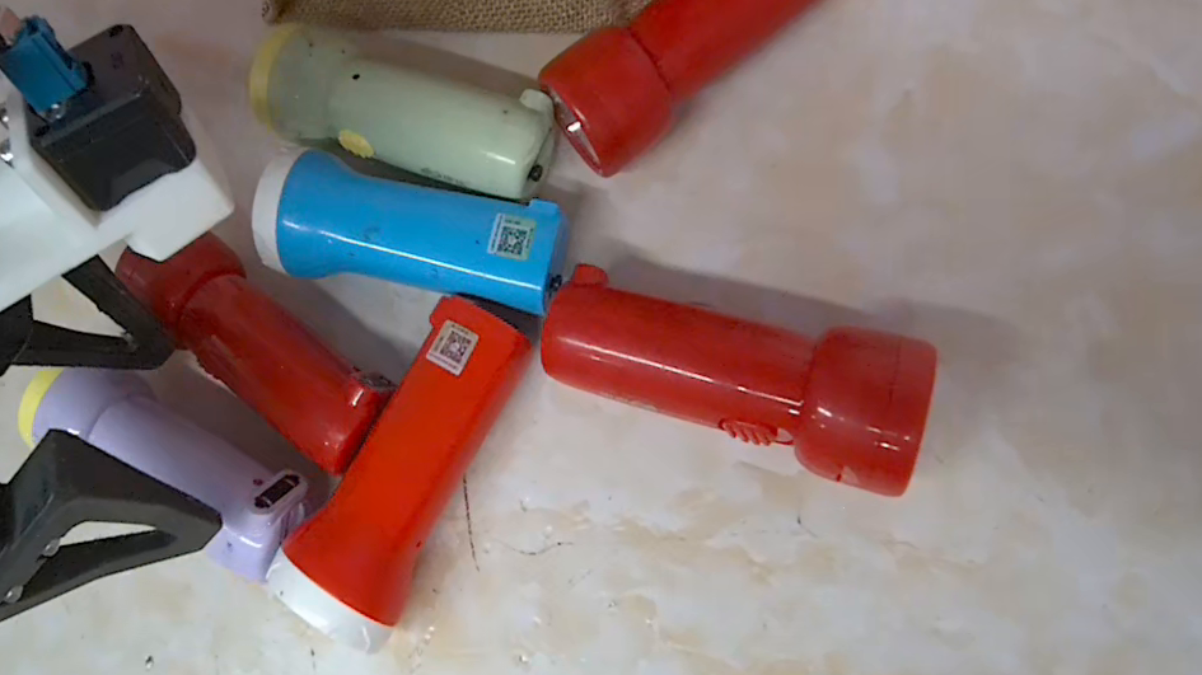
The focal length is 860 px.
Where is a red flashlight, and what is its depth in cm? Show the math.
Location: (840, 390)
Endpoints: (544, 328), (925, 423)
Apparent size = sqrt((925 - 544)^2 + (423 - 328)^2) = 393 px
True size ≈ 12.0 cm
Depth = focal length * true size / apparent size = 860 * 12.0 / 393 = 26.3 cm
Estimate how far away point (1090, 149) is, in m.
0.288
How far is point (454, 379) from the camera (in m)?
0.302
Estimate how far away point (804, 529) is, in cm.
28.6
